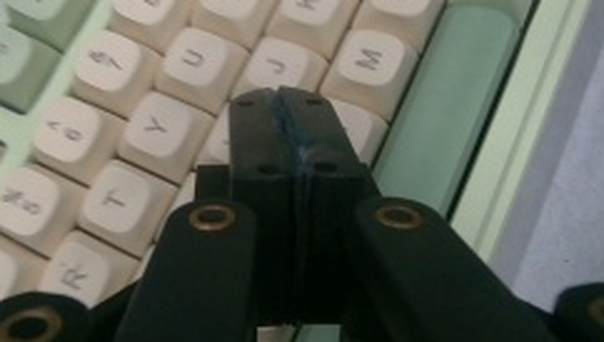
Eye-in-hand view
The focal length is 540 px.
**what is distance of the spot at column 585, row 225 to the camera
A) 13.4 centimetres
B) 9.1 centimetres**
A) 13.4 centimetres

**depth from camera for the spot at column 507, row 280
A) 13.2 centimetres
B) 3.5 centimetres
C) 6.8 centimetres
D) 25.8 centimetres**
A) 13.2 centimetres

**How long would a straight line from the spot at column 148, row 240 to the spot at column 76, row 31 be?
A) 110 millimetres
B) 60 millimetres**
B) 60 millimetres

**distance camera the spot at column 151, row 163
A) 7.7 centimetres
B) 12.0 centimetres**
B) 12.0 centimetres

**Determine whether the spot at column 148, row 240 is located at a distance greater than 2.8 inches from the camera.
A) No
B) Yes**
B) Yes

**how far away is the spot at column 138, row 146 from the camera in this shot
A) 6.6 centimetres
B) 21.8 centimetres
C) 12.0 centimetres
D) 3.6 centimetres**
C) 12.0 centimetres

